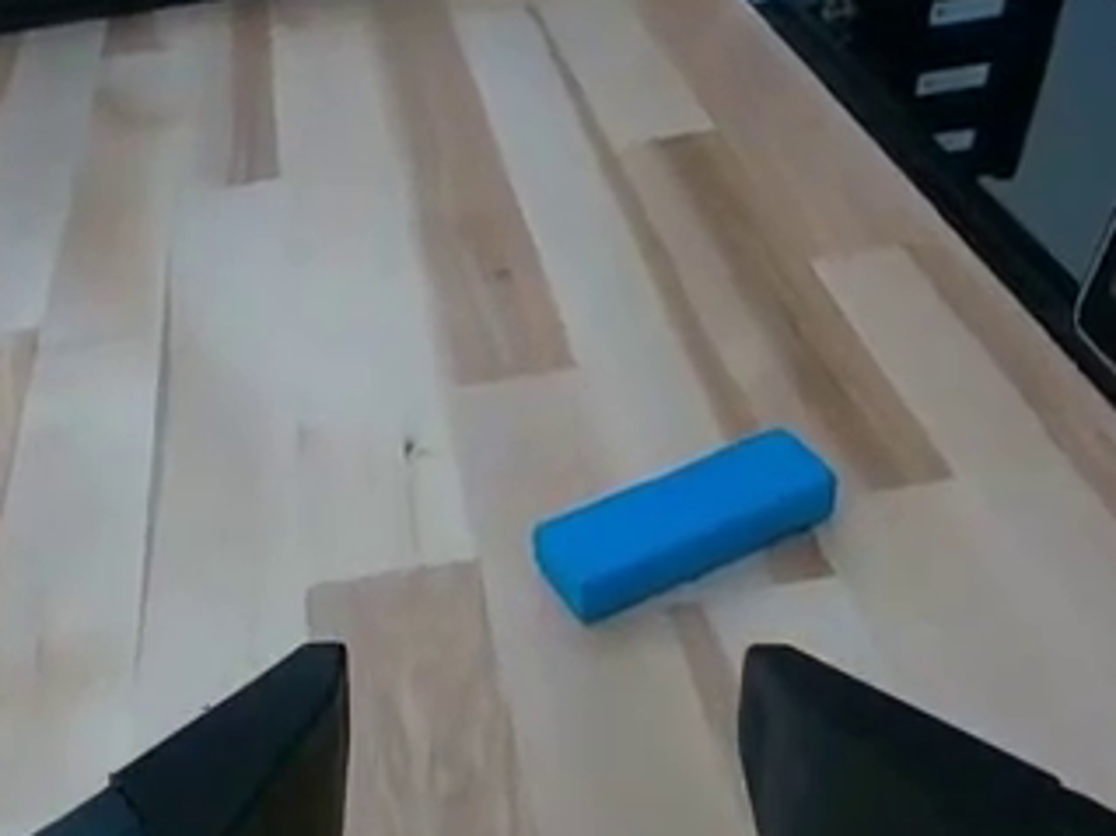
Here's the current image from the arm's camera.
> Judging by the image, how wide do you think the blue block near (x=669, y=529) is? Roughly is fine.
3 centimeters
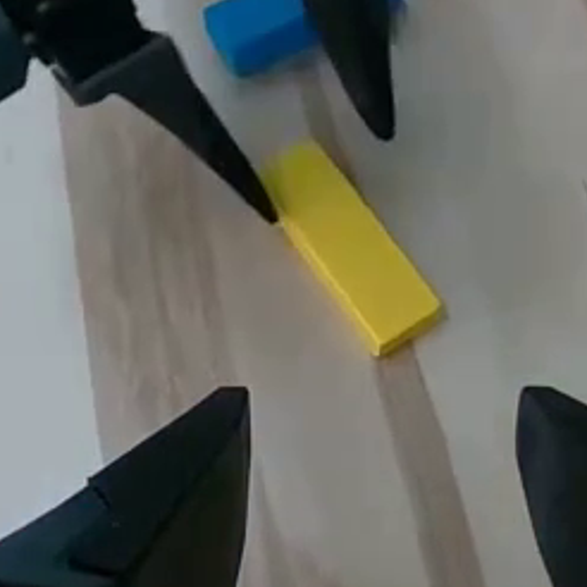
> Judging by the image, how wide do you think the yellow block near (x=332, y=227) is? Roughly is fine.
3 centimeters
